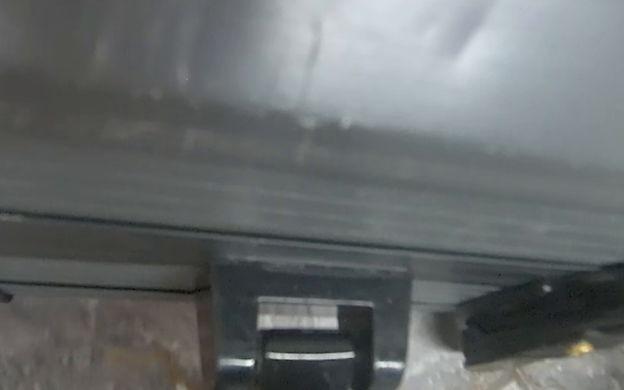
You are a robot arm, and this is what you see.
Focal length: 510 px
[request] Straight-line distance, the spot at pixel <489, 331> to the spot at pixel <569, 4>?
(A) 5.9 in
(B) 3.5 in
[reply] B
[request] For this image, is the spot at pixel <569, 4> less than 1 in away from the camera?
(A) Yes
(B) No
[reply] B
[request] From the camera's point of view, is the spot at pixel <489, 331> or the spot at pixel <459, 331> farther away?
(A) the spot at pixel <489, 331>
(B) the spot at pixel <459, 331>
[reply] B
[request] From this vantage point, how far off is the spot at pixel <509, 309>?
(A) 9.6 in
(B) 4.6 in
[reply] B
